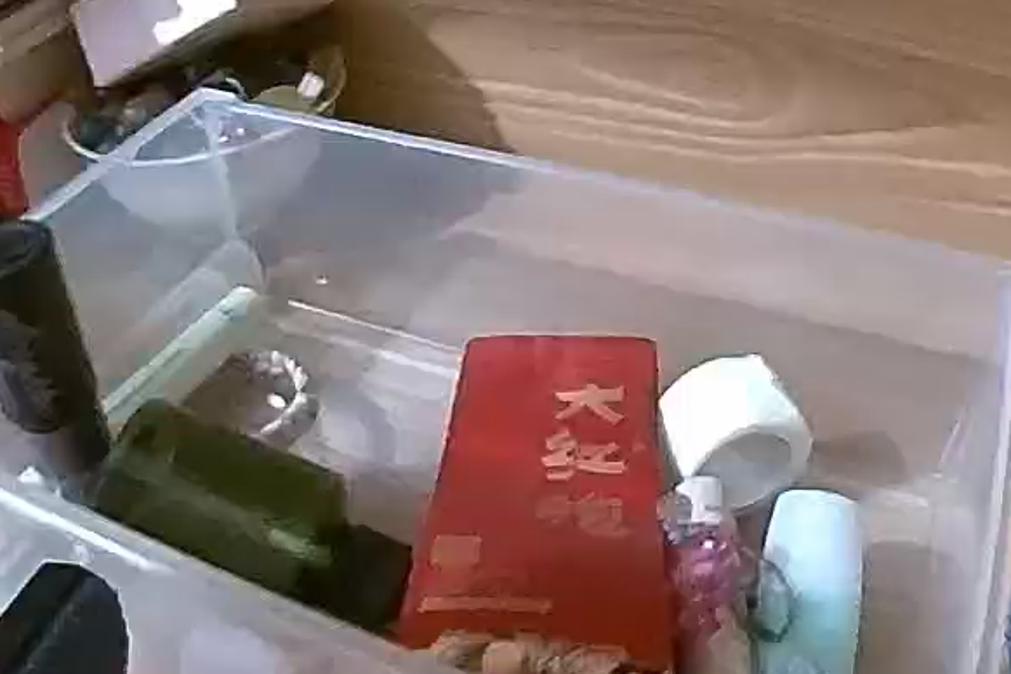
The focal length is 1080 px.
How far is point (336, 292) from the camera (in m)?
0.35
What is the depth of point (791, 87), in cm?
37.1
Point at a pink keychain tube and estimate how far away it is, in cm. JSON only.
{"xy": [706, 605], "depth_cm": 22.2}
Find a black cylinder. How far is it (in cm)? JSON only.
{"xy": [32, 327], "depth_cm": 21.7}
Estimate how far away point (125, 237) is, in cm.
30.5
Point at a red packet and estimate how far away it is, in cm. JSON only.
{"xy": [565, 499], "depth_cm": 25.4}
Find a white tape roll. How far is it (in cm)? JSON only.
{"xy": [735, 433], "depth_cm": 26.4}
